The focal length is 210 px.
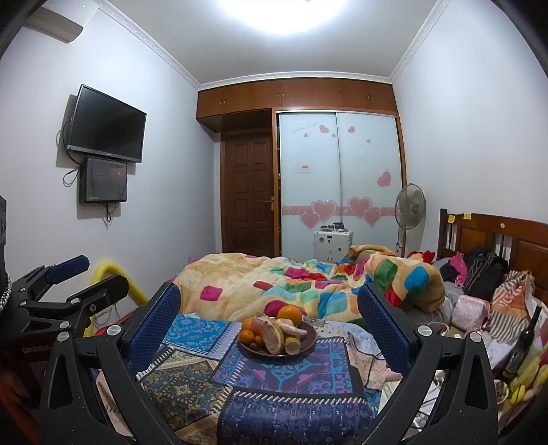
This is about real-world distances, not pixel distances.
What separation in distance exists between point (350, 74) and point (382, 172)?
1328 millimetres

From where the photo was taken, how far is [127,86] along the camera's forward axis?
1.160m

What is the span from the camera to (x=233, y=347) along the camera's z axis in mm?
454

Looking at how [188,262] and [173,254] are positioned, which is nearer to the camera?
[173,254]

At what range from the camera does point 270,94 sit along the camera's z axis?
223.1cm

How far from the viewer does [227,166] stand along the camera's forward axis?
308.8cm

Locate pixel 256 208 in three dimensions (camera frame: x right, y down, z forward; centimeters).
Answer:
(-16.2, -26.4, 305.2)

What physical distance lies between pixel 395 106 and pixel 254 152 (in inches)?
82.50

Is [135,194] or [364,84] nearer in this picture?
[135,194]

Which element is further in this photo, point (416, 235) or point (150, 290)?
point (416, 235)

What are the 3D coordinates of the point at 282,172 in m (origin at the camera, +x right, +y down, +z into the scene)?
(0.169, -0.628, 2.367)

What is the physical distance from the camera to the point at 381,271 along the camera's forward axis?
0.825m

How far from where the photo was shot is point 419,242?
1796 millimetres

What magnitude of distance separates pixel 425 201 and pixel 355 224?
0.846 meters

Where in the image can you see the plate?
(310, 337)

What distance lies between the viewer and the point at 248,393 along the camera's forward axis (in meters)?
0.296

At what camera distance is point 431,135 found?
4.500 ft

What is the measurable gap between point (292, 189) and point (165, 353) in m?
2.157
